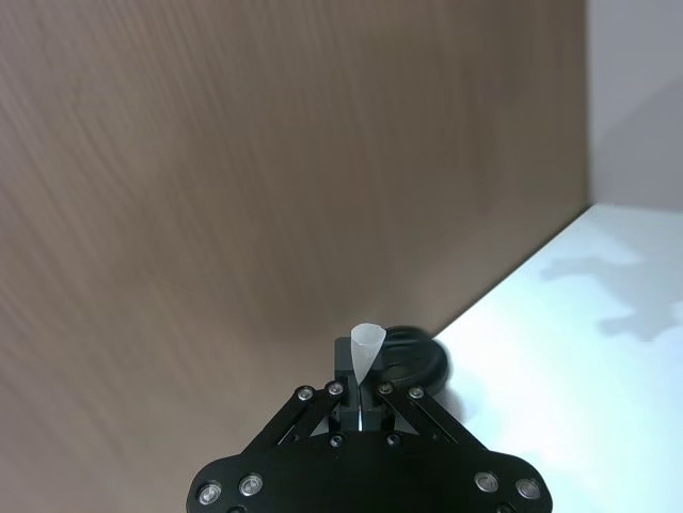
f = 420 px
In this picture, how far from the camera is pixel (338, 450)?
Around 0.130 meters.
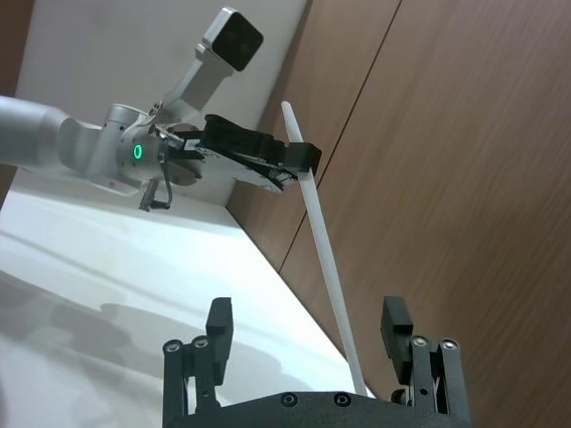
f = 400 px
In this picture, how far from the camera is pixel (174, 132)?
Around 0.332 meters.
